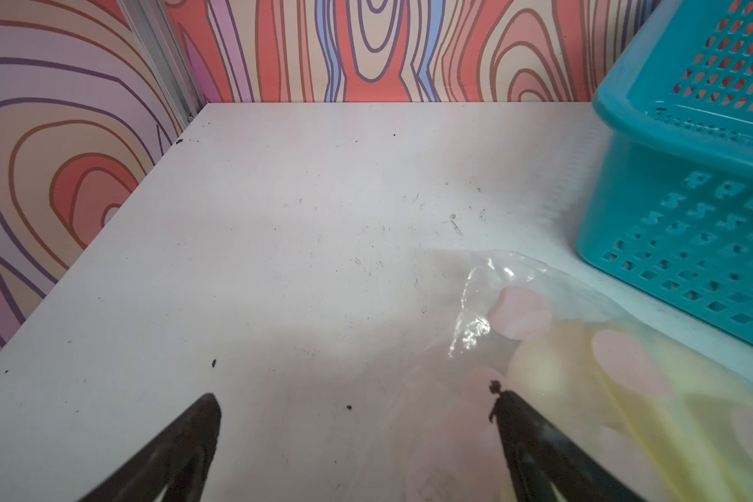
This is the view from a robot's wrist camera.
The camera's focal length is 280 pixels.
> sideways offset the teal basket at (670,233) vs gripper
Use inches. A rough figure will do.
7 inches right
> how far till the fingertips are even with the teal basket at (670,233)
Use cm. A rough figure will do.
8 centimetres
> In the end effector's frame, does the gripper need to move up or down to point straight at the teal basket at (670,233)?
up
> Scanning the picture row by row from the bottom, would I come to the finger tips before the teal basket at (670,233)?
yes
